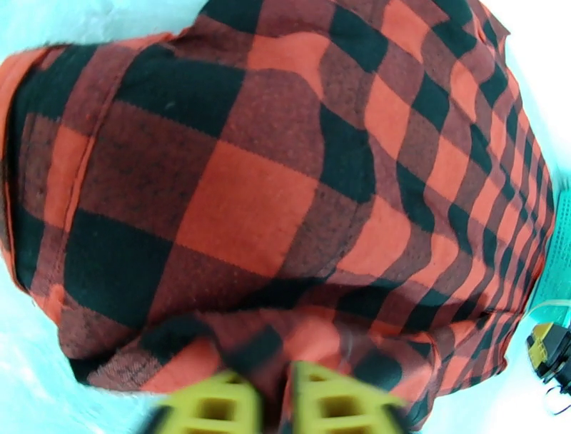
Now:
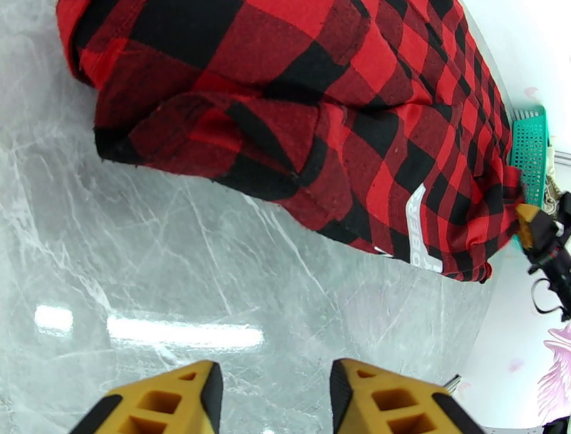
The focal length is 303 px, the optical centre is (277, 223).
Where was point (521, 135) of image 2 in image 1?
[566, 207]
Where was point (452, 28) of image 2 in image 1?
[504, 116]
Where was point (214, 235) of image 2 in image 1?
hidden
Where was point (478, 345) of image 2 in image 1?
[490, 414]
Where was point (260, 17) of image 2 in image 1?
[200, 268]
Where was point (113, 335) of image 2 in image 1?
out of view
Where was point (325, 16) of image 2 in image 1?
[296, 238]
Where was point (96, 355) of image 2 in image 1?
out of view
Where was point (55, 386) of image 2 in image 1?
out of view
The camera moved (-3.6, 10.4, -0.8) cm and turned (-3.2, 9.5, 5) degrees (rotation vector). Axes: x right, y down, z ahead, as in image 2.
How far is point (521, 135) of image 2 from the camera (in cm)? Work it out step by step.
Same point in image 1: (566, 207)
Lens distortion: too large to triangulate
Depth ≈ 49.1 cm
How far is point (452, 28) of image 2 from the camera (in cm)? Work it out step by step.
Same point in image 1: (504, 116)
Lens distortion: too large to triangulate
Depth ≈ 26.8 cm
